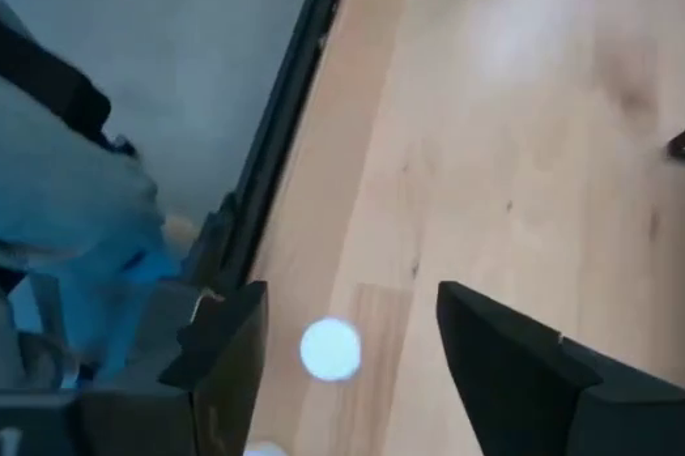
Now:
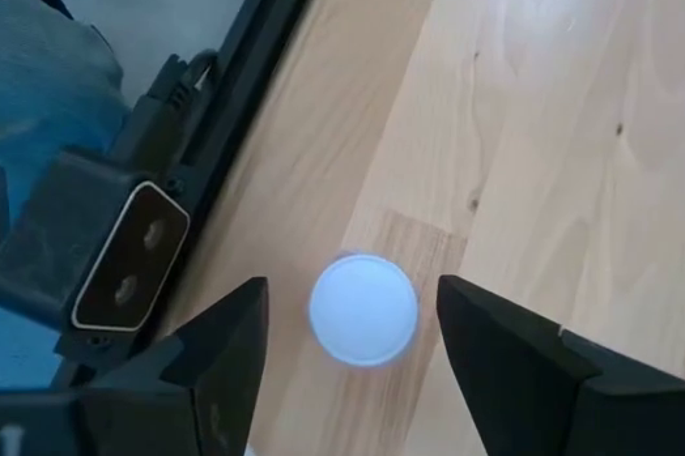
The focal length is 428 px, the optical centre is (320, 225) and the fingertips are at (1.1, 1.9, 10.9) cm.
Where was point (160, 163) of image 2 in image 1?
[209, 277]
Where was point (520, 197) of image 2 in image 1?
[446, 262]
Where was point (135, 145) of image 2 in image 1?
[194, 271]
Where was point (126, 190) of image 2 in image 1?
[195, 300]
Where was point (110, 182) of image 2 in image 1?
[186, 297]
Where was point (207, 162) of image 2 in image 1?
[235, 267]
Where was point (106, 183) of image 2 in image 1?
[184, 298]
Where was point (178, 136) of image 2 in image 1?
[217, 256]
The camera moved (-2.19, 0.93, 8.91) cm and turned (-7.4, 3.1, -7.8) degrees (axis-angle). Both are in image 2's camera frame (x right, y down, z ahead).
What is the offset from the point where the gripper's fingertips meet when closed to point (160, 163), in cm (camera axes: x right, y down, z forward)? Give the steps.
Same point in image 1: (209, 277)
Lens distortion: small
Corrected for the turn = (209, 277) rotated by (7.4, -3.1, 7.8) degrees = (182, 205)
Parallax in y = 205 - 163 = 42 px
Pixels from centre = 205 - 225 = -20 px
Depth = (focal length · move down - pixels from centre · move ahead) / parallax = (428 · 0.93 - (-20) · 8.91) / 42 = (398.04 - (-178.2)) / 42 = 576.24 / 42 = 13.7 cm
Right of the camera = (x - centre x) · depth / focal length = (160 - 320) · 13.7 / 428 = -5.1 cm
Down from the camera = (y - centre y) · depth / focal length = (163 - 225) · 13.7 / 428 = -2.0 cm
Offset = (right, down, depth) - fingertips = (-5.1, -2.0, 13.7) - (1.1, 1.9, 10.9) = (-6.2, -3.9, 2.8) cm
Between the fingers? no
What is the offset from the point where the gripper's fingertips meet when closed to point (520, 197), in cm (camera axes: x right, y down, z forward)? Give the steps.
Same point in image 1: (446, 262)
Lens distortion: small
Corrected for the turn = (446, 262) rotated by (7.4, -3.1, 7.8) degrees = (418, 222)
Parallax in x = 418 - 520 = -102 px
Pixels from centre = 418 - 320 = 98 px
Depth = (focal length · move right - pixels from centre · move ahead) / parallax = (428 · (-2.19) - 98 · 8.91) / (-102) = (-937.32 - 873.18) / (-102) = -1810.5 / (-102) = 17.8 cm
Right of the camera = (x - centre x) · depth / focal length = (520 - 320) · 17.8 / 428 = 8.3 cm
Down from the camera = (y - centre y) · depth / focal length = (197 - 225) · 17.8 / 428 = -1.2 cm
Offset = (right, down, depth) - fingertips = (8.3, -1.2, 17.8) - (1.1, 1.9, 10.9) = (7.2, -3.1, 6.9) cm
Between the fingers? no
